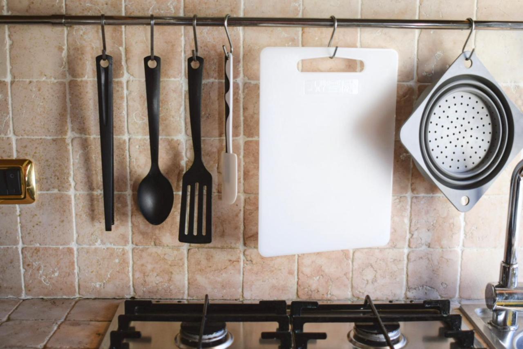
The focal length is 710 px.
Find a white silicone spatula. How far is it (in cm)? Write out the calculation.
Pixel: (228, 153)
Edges: (229, 203), (231, 50)
Size in the image = sqrt((231 - 229)**2 + (203 - 50)**2) = 153 px
True size ~ 26.5 cm
Distance from the camera = focal length * true size / size in the image = 710 * 26.5 / 153 = 123.0 cm
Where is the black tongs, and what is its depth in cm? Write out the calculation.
Pixel: (107, 129)
Edges: (102, 14), (110, 230)
Size in the image = sqrt((110 - 102)**2 + (230 - 14)**2) = 216 px
True size ~ 36.8 cm
Distance from the camera = focal length * true size / size in the image = 710 * 36.8 / 216 = 121.0 cm
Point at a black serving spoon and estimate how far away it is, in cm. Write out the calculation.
Pixel: (153, 179)
Edges: (149, 55), (155, 224)
Size in the image = sqrt((155 - 149)**2 + (224 - 55)**2) = 169 px
True size ~ 29.7 cm
Distance from the camera = focal length * true size / size in the image = 710 * 29.7 / 169 = 124.8 cm
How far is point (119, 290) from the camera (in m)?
1.297
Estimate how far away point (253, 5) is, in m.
1.227
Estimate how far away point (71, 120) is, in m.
1.251
